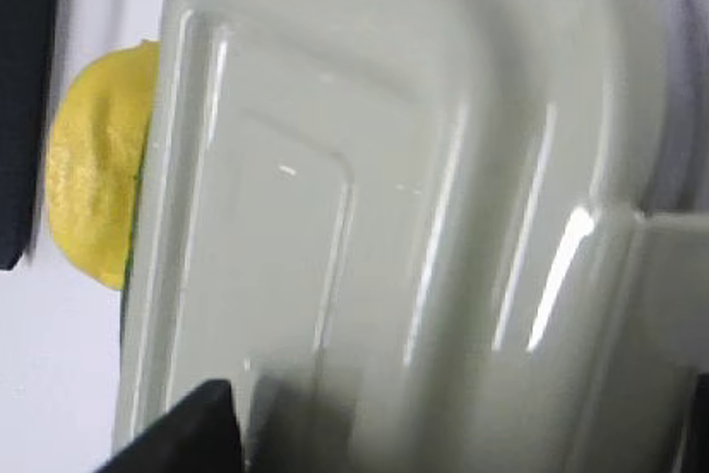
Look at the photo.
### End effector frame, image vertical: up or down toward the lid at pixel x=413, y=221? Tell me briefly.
Head up to aim at the lid at pixel x=413, y=221.

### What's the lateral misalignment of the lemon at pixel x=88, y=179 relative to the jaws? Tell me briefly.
Probably 87mm left.

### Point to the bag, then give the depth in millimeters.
I can't see the bag here.

